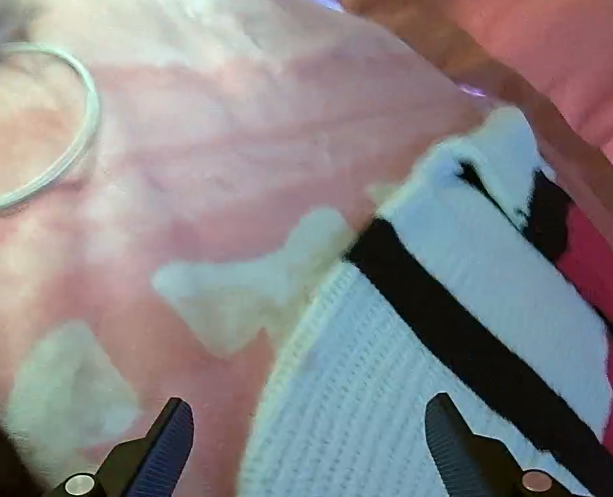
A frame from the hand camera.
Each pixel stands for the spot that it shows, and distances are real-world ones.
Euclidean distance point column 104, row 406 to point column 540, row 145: 57.3cm
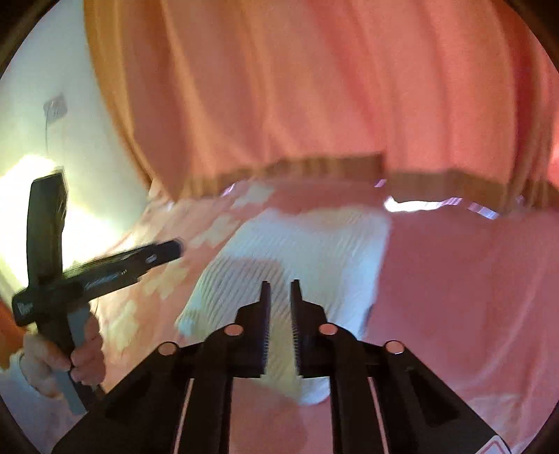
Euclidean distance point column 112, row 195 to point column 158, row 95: 42.7cm
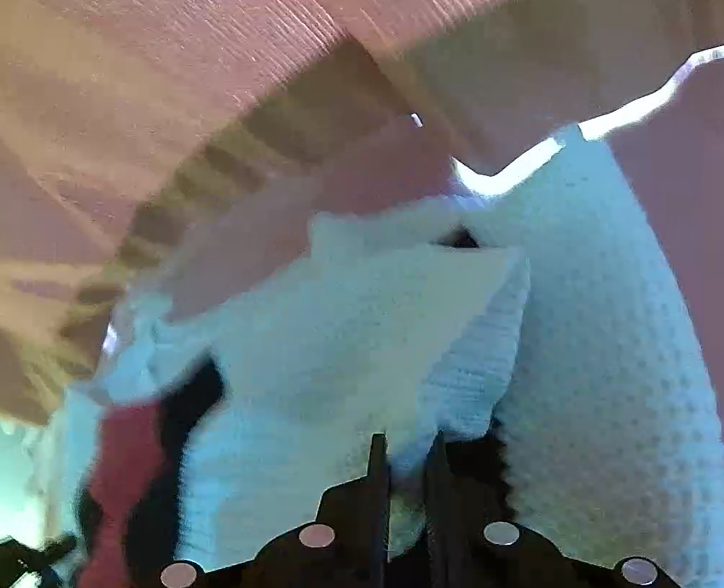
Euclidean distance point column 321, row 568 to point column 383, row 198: 19.4cm
